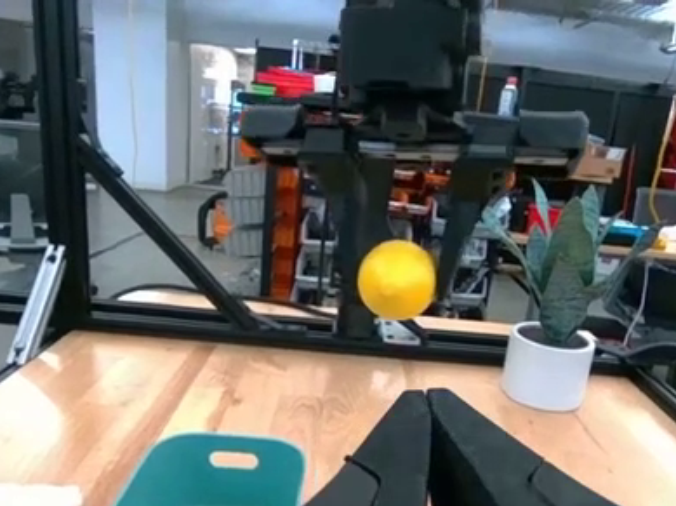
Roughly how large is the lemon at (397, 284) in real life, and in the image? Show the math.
Real span ≈ 4.2 cm
Opposite edges: (397, 240), (397, 319)
Span in pixels = 319 − 240 = 79 px
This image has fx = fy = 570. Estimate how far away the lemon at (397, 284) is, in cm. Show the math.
Depth = focal length × real span / span in pixels = 570 × 4.2 / 79 = 30.3 cm
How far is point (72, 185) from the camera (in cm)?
64.2
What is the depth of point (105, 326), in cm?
70.1
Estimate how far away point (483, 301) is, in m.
2.378
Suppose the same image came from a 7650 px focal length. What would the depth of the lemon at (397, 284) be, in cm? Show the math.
Depth = focal length × real span / span in pixels = 7650 × 4.2 / 79 = 406.7 cm
